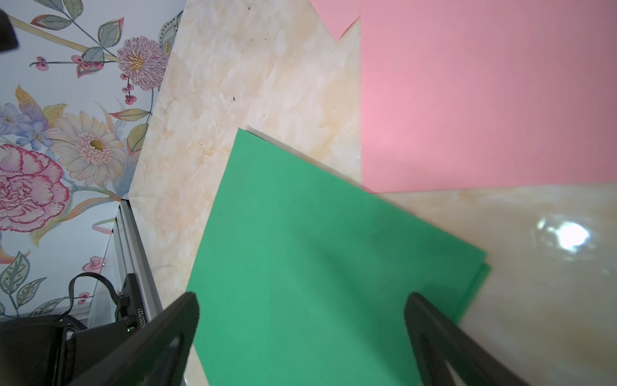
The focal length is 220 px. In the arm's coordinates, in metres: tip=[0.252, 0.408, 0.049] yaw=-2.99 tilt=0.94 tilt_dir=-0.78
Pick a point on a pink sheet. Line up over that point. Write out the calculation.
Pink sheet: at (489, 79)
Spot straight below the gripper: (336, 296)
Offset right in the image ≈ 0.077 m
Offset up in the image ≈ 0.089 m
Image right, in the arm's axes = (cos(yaw), sin(yaw)) = (cos(-2.99), sin(-2.99)) = (-0.989, -0.151)
Image up, in the arm's axes = (-sin(yaw), cos(yaw)) = (0.151, -0.989)
Move = offset right * image right + offset up * image up = 0.077 * (-0.989, -0.151) + 0.089 * (0.151, -0.989) = (-0.063, -0.100) m
Goal = tip + move = (0.252, 0.408) + (-0.063, -0.100) = (0.189, 0.308) m
Distance to move = sqrt((-0.063)^2 + (-0.100)^2) = 0.118 m
Lined up already (within 0.02 m)? 0.118 >= 0.02, so no
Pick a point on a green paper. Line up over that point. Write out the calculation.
Green paper: at (313, 259)
Spot straight below the gripper: (336, 296)
Offset right in the image ≈ -0.015 m
Offset up in the image ≈ 0.017 m
Image right, in the arm's axes = (cos(yaw), sin(yaw)) = (cos(-2.99), sin(-2.99)) = (-0.989, -0.151)
Image up, in the arm's axes = (-sin(yaw), cos(yaw)) = (0.151, -0.989)
Move = offset right * image right + offset up * image up = -0.015 * (-0.989, -0.151) + 0.017 * (0.151, -0.989) = (0.017, -0.015) m
Goal = tip + move = (0.252, 0.408) + (0.017, -0.015) = (0.269, 0.393) m
Distance to move = sqrt(0.017^2 + (-0.015)^2) = 0.023 m
Lined up already (within 0.02 m)? 0.023 >= 0.02, so no
